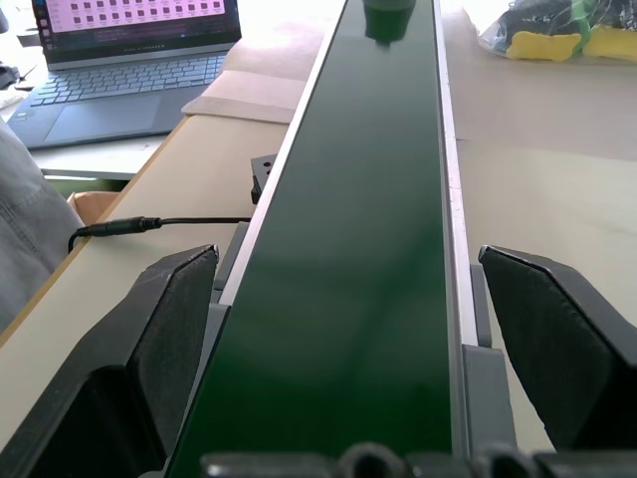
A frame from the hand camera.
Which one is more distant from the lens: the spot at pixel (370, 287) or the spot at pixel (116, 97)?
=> the spot at pixel (116, 97)
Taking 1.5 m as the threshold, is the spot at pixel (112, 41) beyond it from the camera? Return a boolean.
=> false
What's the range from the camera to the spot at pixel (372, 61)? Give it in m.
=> about 0.238 m
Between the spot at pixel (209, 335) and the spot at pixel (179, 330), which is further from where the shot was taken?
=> the spot at pixel (209, 335)
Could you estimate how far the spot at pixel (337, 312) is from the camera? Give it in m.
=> about 0.126 m
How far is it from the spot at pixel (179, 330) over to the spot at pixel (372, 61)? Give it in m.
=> about 0.214 m
